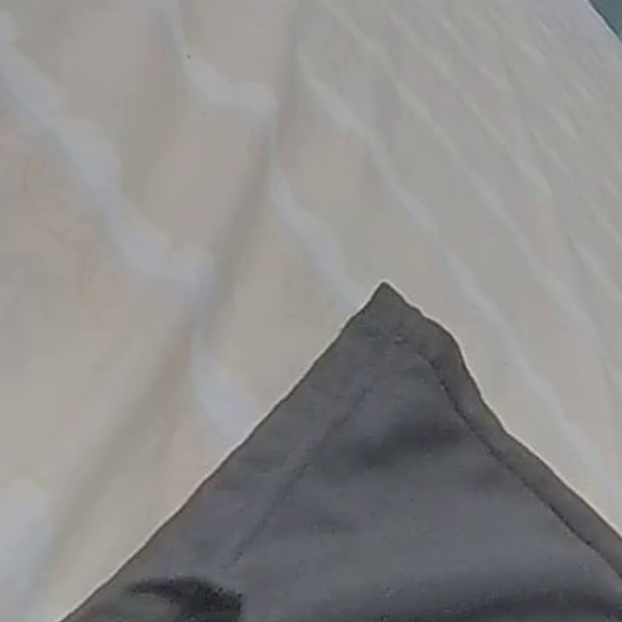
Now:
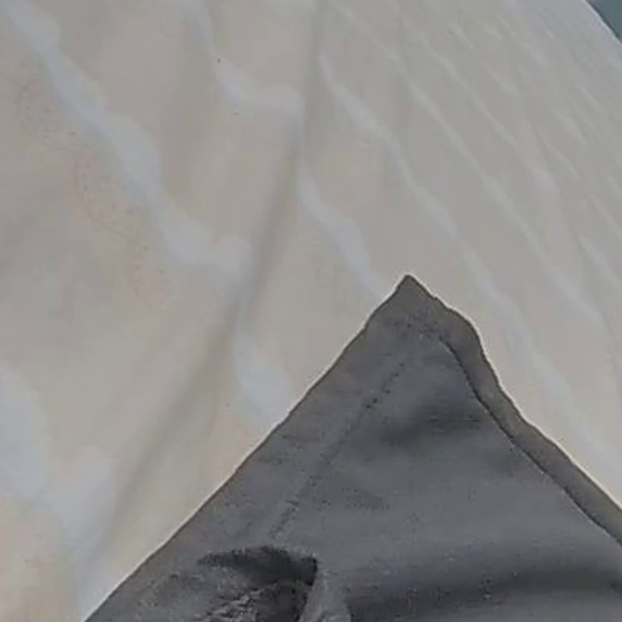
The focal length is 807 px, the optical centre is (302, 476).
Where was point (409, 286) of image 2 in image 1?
[385, 295]
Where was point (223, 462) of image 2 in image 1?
[176, 488]
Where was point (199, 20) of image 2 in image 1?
[171, 16]
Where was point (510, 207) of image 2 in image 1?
[500, 208]
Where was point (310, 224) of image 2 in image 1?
[282, 229]
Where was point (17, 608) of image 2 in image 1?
out of view
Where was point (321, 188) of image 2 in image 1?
[295, 191]
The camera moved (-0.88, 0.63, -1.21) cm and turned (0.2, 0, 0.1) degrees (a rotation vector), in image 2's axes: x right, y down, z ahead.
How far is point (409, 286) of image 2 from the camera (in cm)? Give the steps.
Match in image 1: (385, 295)
Lens distortion: small
With the camera's turn undone = (385, 295) rotated by (-0.2, 0, -0.1) degrees = (385, 298)
Disparity in x = 385 − 409 = -24 px
Pixels from centre = 385 − 302 = 83 px
Depth = (focal length × move right − pixels from centre × move ahead) ÷ disparity = (807 × (-0.88) − 83 × (-1.21)) ÷ (-24) = (-710.16 − (-100.43)) ÷ (-24) = -609.73 ÷ (-24) = 25.4 cm
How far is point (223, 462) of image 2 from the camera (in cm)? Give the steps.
Match in image 1: (176, 488)
Lens distortion: small
With the camera's turn undone = (176, 488) rotated by (-0.2, 0, -0.1) degrees = (176, 491)
Disparity in x = 176 − 223 = -47 px
Pixels from centre = 176 − 302 = -126 px
Depth = (focal length × move right − pixels from centre × move ahead) ÷ disparity = (807 × (-0.88) − (-126) × (-1.21)) ÷ (-47) = (-710.16 − 152.46) ÷ (-47) = -862.62 ÷ (-47) = 18.4 cm
